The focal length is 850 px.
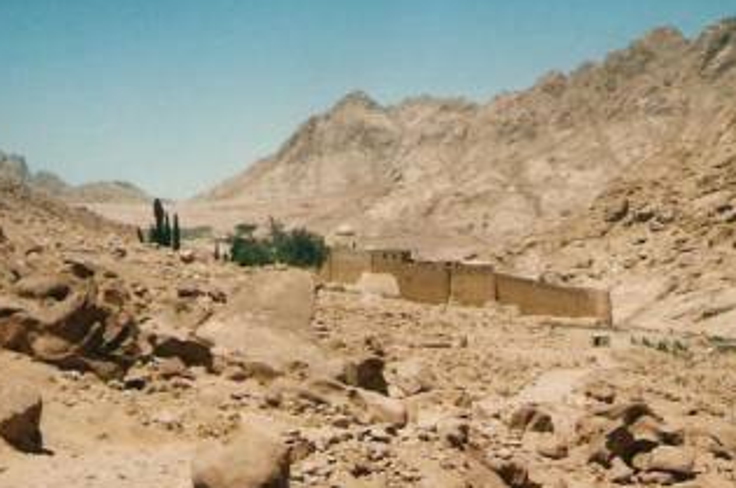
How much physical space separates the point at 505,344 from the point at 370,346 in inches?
290

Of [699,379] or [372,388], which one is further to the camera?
[699,379]

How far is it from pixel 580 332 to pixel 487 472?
725 inches

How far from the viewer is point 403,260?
1223 inches

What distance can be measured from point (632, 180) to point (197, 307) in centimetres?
4220

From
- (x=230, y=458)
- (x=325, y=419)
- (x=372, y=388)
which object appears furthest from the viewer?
(x=372, y=388)

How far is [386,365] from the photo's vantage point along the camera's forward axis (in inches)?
605

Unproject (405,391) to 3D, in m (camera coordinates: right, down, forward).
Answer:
(0.65, 2.42, 13.91)

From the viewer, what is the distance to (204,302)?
14.8 m

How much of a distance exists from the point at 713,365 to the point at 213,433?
16.6m

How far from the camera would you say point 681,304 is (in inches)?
1363

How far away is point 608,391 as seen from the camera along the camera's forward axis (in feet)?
51.1

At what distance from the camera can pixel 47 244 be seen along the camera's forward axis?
18.7 metres

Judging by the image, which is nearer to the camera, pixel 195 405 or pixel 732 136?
pixel 195 405

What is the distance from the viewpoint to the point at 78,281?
12.0 meters

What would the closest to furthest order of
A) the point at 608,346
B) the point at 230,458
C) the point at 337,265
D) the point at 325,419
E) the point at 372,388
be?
the point at 230,458 → the point at 325,419 → the point at 372,388 → the point at 608,346 → the point at 337,265

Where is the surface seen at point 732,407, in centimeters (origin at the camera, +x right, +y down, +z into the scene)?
(774, 348, 1710)

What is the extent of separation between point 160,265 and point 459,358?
280 inches

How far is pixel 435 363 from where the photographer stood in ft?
55.3

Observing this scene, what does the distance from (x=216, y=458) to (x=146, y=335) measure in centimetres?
516

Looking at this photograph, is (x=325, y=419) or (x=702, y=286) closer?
(x=325, y=419)

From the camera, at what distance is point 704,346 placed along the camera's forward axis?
2582cm

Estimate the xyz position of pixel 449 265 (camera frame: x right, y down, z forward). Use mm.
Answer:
(3080, 808, 31203)
